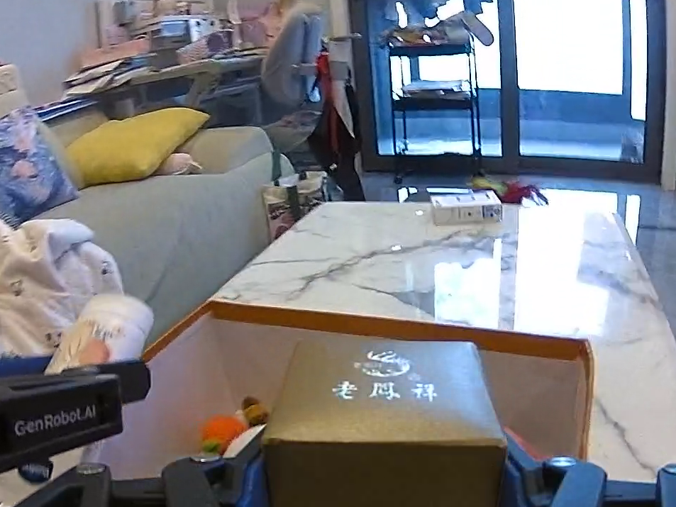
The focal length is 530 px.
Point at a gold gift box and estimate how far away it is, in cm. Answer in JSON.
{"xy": [384, 437], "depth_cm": 10.5}
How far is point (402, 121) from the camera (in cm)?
275.3
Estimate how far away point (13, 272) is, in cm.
75.2
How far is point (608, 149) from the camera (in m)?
2.720
